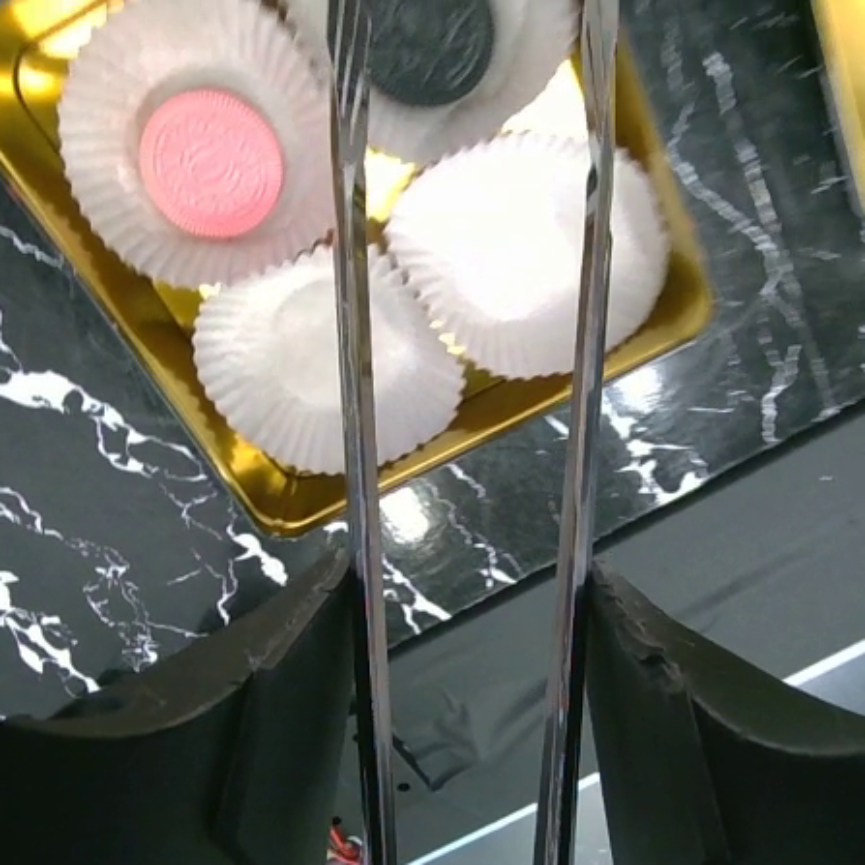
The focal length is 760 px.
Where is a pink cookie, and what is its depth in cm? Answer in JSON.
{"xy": [209, 151], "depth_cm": 24.0}
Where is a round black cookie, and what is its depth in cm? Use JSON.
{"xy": [432, 45], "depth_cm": 23.0}
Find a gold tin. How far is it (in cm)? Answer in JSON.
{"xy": [2, 60], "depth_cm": 20.6}
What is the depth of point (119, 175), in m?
0.24
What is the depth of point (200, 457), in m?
0.30
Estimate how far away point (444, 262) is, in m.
0.25
